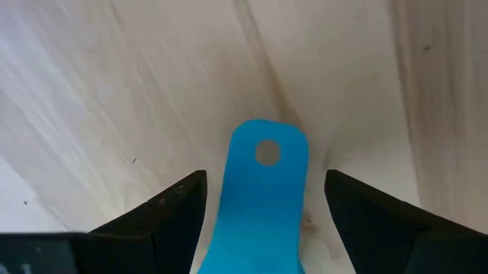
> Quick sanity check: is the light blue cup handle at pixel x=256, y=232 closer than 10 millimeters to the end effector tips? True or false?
false
